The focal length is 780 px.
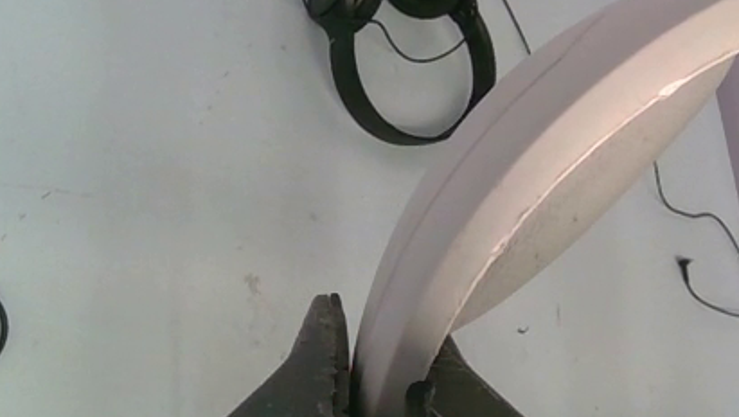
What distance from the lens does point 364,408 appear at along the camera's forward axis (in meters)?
0.101

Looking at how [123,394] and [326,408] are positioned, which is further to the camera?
[123,394]

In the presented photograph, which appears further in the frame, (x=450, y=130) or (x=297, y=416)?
(x=450, y=130)

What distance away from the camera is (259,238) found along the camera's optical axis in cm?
53.0

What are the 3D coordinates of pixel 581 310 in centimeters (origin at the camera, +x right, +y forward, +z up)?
(18.8, 67.7, -9.0)

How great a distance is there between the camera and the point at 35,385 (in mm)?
427

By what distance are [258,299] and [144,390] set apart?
95 mm

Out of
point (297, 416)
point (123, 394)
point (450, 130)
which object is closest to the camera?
point (297, 416)

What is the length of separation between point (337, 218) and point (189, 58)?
0.502 ft

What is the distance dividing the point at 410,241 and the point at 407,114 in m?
0.540

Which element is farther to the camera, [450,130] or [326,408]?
[450,130]

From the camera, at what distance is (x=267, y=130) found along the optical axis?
0.561 metres

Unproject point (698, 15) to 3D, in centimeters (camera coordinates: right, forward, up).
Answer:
(4.0, 9.2, 2.3)

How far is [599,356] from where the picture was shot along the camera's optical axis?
67.0 cm

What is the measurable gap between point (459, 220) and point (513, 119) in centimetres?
1.5

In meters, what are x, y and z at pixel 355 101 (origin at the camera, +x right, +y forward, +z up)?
(-0.010, 0.587, 0.080)

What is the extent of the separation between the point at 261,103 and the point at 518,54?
0.955 ft

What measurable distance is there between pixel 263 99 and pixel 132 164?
0.114 m

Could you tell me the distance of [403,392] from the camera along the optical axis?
0.099m

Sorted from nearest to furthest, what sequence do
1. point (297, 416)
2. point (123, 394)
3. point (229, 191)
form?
1. point (297, 416)
2. point (123, 394)
3. point (229, 191)

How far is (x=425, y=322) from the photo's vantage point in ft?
0.320

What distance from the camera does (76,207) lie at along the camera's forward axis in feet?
1.542

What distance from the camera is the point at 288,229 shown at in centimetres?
54.5
